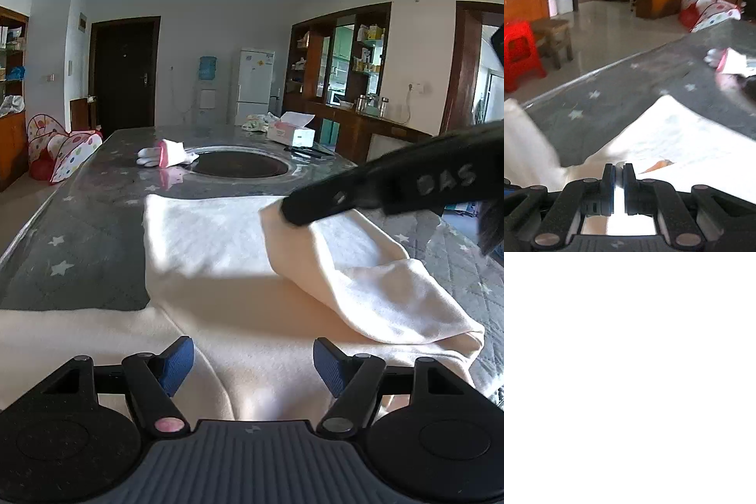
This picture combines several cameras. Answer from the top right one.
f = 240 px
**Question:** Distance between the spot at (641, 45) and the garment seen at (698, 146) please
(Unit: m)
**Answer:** Best guess: 2.363 m.

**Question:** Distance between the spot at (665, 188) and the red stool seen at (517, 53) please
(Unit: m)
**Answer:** Best guess: 1.898 m.

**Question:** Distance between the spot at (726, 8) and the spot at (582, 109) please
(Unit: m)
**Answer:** Best guess: 2.985 m.

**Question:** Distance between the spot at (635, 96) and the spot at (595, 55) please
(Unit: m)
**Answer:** Best guess: 1.989 m.

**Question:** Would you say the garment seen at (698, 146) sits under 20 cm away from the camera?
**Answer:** no

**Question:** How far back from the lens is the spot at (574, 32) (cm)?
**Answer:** It's about 287.0 cm away.

